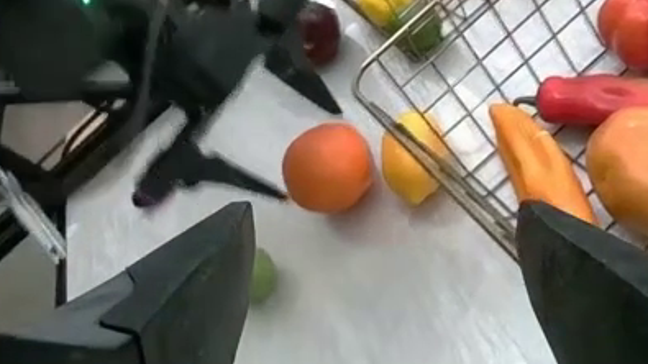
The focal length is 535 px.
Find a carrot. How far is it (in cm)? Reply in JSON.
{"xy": [538, 168], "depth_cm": 34.3}
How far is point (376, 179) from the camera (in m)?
0.464
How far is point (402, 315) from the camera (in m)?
0.380
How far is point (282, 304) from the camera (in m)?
0.444
